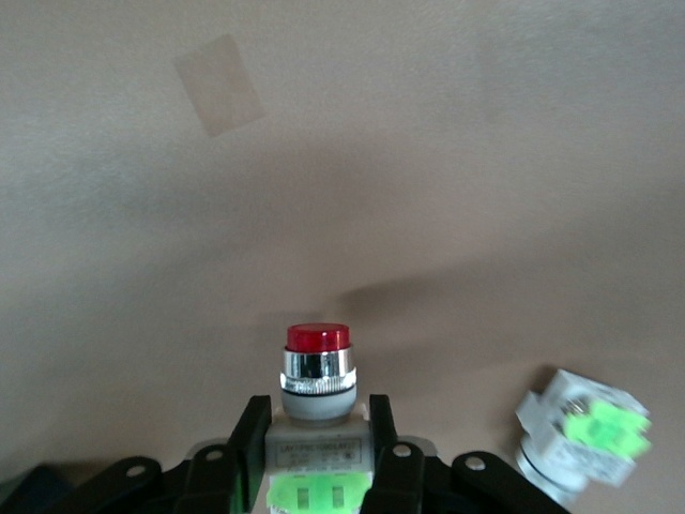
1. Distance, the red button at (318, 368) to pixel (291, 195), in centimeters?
Roughly 6.7 cm in a straight line.
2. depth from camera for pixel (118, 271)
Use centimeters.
Roughly 17.4 cm from the viewpoint.
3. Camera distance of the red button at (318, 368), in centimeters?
It's about 15.1 cm away.
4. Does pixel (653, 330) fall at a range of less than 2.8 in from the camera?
No.
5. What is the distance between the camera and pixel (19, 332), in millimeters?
Pixel (19, 332) sits about 185 mm away.
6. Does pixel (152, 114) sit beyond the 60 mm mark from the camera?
Yes.
